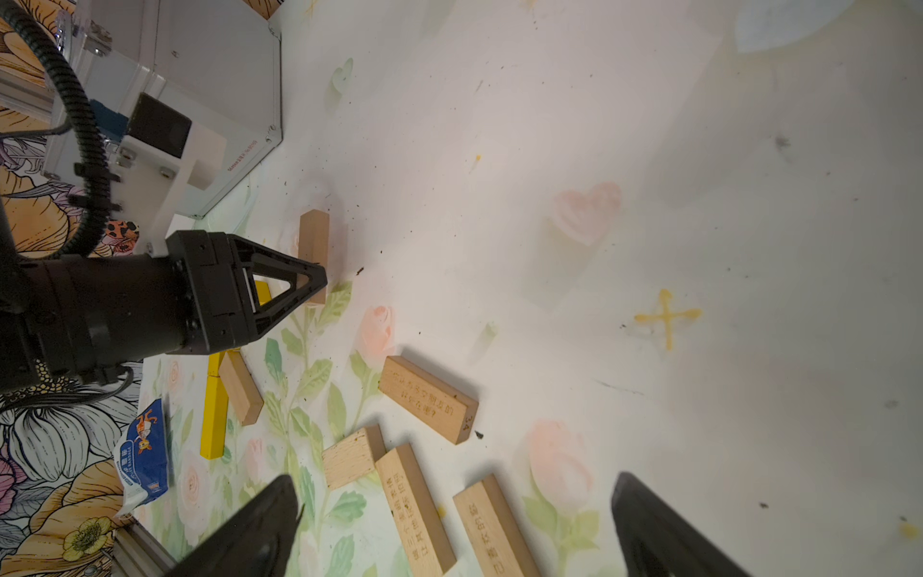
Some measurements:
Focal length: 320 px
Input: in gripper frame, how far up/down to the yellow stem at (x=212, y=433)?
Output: 22.7 centimeters down.
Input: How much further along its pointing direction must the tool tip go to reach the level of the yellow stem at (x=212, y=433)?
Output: 22.4 centimeters.
